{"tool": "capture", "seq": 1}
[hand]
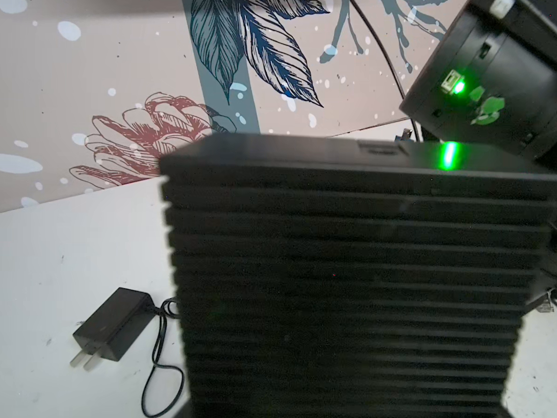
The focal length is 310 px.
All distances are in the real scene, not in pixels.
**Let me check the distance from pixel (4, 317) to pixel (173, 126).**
330 mm

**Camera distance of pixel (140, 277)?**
371 mm

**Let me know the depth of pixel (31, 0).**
462 mm

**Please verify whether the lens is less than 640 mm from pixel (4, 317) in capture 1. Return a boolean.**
True

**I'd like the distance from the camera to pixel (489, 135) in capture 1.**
118 mm

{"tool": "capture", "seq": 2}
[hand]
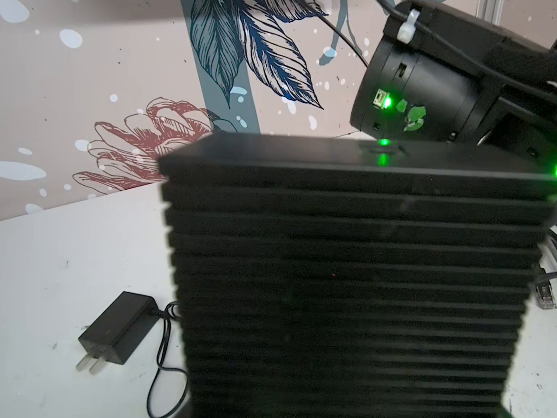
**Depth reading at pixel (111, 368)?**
293 mm

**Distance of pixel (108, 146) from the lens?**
562 mm

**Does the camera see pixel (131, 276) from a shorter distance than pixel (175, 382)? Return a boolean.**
False

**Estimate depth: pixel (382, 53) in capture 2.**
138 mm

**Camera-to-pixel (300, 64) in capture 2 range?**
602 mm

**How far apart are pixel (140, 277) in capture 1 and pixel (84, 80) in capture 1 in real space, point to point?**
315 mm

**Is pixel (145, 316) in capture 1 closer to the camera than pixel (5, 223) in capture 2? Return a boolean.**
True

